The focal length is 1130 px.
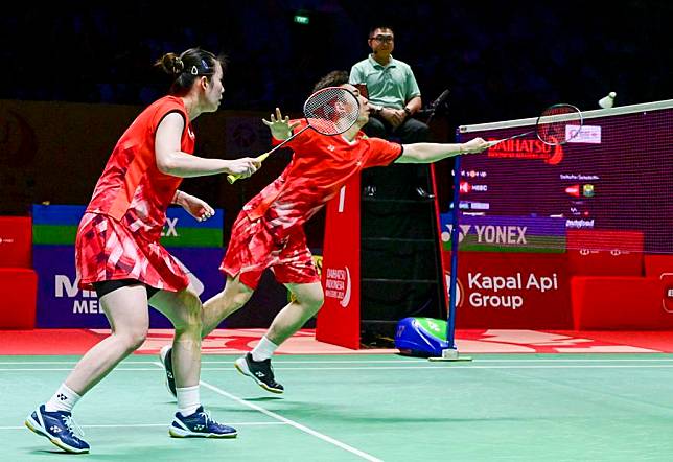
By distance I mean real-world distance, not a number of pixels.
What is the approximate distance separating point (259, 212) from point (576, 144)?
626 cm

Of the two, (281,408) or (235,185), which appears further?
(235,185)

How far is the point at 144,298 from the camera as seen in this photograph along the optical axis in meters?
4.91

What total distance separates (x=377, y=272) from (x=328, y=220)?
0.69m

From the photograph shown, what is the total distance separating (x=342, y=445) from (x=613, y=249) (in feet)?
24.1

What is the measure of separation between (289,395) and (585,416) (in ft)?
6.02

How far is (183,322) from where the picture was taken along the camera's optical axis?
5172 millimetres

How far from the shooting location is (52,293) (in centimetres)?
1169

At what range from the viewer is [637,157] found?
11695 millimetres

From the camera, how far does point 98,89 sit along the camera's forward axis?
15234 millimetres

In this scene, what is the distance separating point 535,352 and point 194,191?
627 cm

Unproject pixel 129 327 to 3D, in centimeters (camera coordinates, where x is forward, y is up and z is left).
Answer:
(484, -41, 89)

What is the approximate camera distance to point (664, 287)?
42.0 ft

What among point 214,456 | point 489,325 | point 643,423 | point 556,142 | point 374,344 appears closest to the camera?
point 214,456

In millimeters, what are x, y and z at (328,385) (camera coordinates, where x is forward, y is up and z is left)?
(7582, -1035, 53)

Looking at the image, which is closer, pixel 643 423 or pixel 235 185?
pixel 643 423

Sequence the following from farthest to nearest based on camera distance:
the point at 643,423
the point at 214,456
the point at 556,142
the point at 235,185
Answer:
1. the point at 235,185
2. the point at 556,142
3. the point at 643,423
4. the point at 214,456

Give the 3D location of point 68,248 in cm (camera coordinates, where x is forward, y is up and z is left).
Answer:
(1183, -18, 281)

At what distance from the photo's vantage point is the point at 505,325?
1252cm

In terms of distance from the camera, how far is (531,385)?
771cm

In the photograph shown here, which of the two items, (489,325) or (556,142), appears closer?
(556,142)

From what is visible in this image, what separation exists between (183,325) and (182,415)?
1.45ft

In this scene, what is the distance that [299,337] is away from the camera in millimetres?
11500
